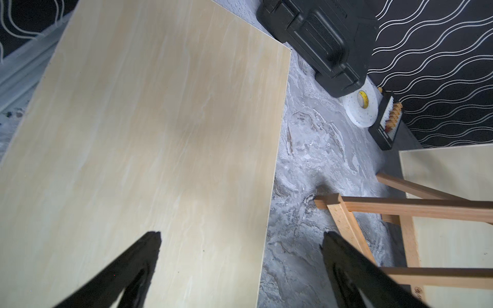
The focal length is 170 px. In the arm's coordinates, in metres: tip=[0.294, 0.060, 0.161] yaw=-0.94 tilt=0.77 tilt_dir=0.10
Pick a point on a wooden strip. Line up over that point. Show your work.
Wooden strip: pixel (428, 274)
Where the gripper would land: (192, 205)
Gap right in the image ≈ 0.328 m
Gap up in the image ≈ -0.098 m
Image right, in the arm's axes = (cos(yaw), sin(yaw)) = (cos(-0.94), sin(-0.94)) = (0.590, -0.808)
Image up, in the arm's axes = (-sin(yaw), cos(yaw)) = (0.808, 0.590)
Move = gap right × image right + gap up × image up = 0.328 × (0.590, -0.808) + (-0.098) × (0.808, 0.590) = (0.114, -0.323) m
New position = tip + move = (0.294, 0.060) + (0.114, -0.323) = (0.408, -0.263) m
Length of the move = √(0.114² + (-0.323)²) = 0.343 m
Already lined up (within 0.02 m)? 0.343 ≥ 0.02, so no
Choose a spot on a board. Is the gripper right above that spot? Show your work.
Board: pixel (142, 148)
Where the gripper would land: (192, 205)
Gap right in the image ≈ -0.063 m
Gap up in the image ≈ 0.068 m
Image right, in the arm's axes = (cos(yaw), sin(yaw)) = (cos(-0.94), sin(-0.94)) = (0.590, -0.808)
Image up, in the arm's axes = (-sin(yaw), cos(yaw)) = (0.808, 0.590)
Move = gap right × image right + gap up × image up = -0.063 × (0.590, -0.808) + 0.068 × (0.808, 0.590) = (0.018, 0.091) m
New position = tip + move = (0.294, 0.060) + (0.018, 0.091) = (0.312, 0.151) m
Length of the move = √(0.018² + 0.091²) = 0.093 m
Lined up (within 0.02 m)? 0.093 ≥ 0.02, so no
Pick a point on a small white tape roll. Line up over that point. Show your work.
Small white tape roll: pixel (362, 116)
Where the gripper would land: (192, 205)
Gap right in the image ≈ 0.370 m
Gap up in the image ≈ 0.166 m
Image right, in the arm's axes = (cos(yaw), sin(yaw)) = (cos(-0.94), sin(-0.94)) = (0.590, -0.808)
Image up, in the arm's axes = (-sin(yaw), cos(yaw)) = (0.808, 0.590)
Move = gap right × image right + gap up × image up = 0.370 × (0.590, -0.808) + 0.166 × (0.808, 0.590) = (0.352, -0.201) m
New position = tip + move = (0.294, 0.060) + (0.352, -0.201) = (0.646, -0.141) m
Length of the move = √(0.352² + (-0.201)²) = 0.405 m
Already lined up (within 0.02 m)? 0.405 ≥ 0.02, so no
